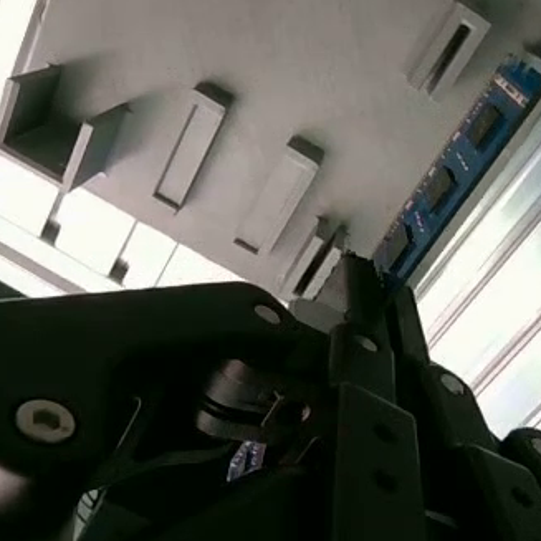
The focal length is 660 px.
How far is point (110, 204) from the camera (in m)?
0.324
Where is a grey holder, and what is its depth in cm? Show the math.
Location: (65, 149)
Endpoints: (5, 94), (109, 156)
Size in pixels = √((109 - 5)² + (156 - 94)²) = 121 px
Actual size ≈ 5.0 cm
Distance = focal length · actual size / size in pixels = 660 · 5.0 / 121 = 27.3 cm
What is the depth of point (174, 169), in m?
0.302
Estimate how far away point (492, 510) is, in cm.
9.2
